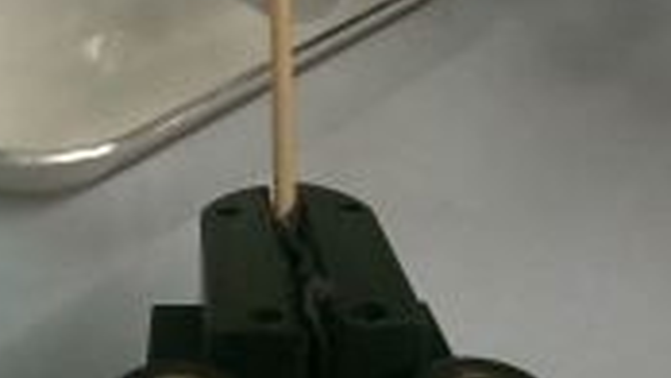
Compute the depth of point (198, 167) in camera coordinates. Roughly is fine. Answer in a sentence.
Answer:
Point (198, 167) sits 0.16 m from the camera.
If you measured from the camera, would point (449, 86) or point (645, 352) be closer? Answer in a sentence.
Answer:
Weighing point (449, 86) against point (645, 352) for camera distance, the nearer is point (645, 352).
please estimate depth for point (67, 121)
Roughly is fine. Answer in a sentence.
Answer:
Point (67, 121) is at a depth of 0.15 m.
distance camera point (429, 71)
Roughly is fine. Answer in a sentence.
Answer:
From where the picture was taken, point (429, 71) is about 0.20 m away.
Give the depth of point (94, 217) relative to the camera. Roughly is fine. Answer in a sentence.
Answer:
In this image, the depth of point (94, 217) is roughly 0.14 m.
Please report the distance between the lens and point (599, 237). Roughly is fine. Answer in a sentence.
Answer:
In camera coordinates, point (599, 237) has a depth of 0.18 m.
